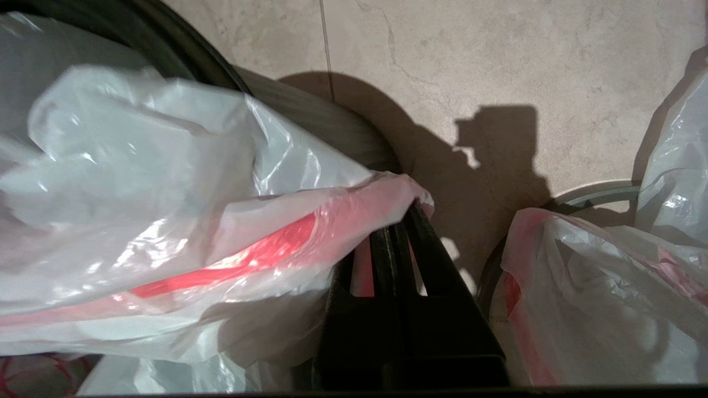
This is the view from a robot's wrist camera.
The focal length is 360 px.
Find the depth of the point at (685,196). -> 25.1 centimeters
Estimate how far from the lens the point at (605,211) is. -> 29.8 centimeters
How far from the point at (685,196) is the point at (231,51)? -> 43.6 centimeters
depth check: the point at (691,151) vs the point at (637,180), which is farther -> The point at (637,180)
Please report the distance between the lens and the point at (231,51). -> 39.8 centimeters
